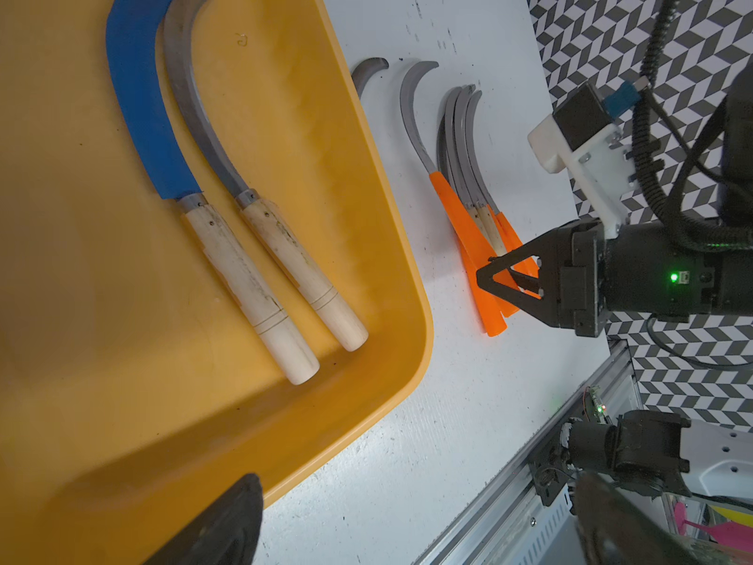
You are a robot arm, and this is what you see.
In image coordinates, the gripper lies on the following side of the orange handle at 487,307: left.
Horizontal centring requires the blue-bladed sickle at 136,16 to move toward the right.
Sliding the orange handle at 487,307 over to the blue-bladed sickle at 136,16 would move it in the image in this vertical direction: up.
